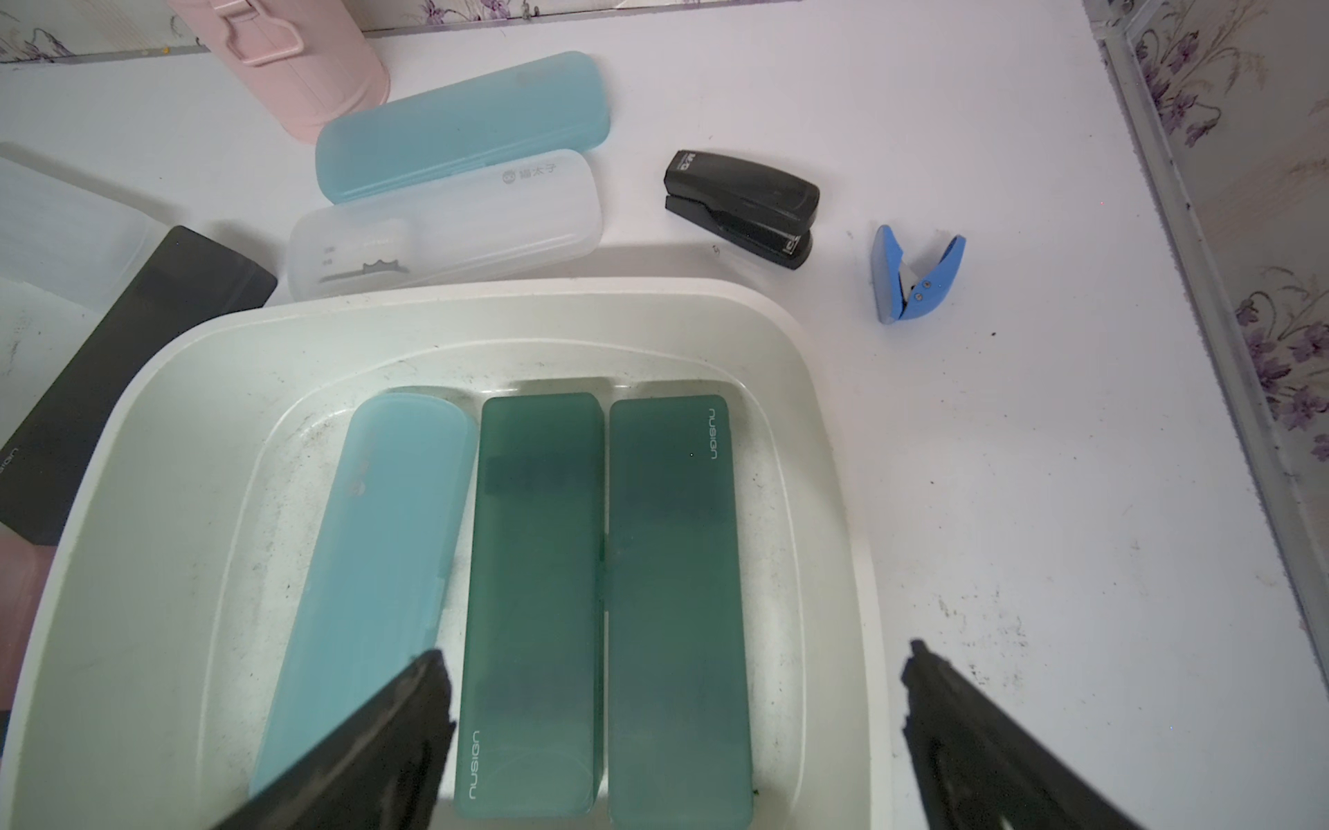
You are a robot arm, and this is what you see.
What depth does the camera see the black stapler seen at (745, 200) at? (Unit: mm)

290 mm.

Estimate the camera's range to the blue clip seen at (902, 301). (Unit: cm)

28.6 cm.

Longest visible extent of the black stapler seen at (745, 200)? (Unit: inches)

4.0 in.

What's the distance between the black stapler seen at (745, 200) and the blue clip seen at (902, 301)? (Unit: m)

0.113 m.

